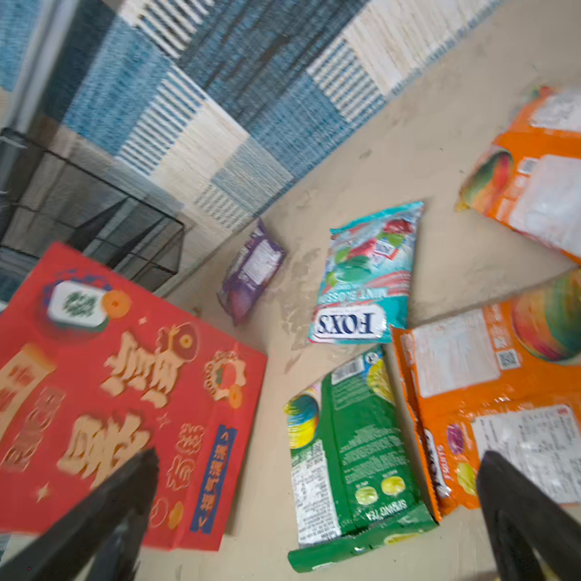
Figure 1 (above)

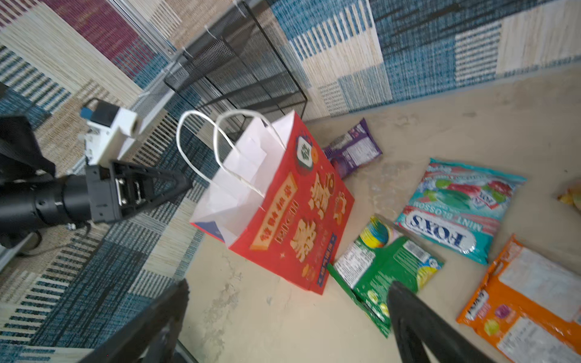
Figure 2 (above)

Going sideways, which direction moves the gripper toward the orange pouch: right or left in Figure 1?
right

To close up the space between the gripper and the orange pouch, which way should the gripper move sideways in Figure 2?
right

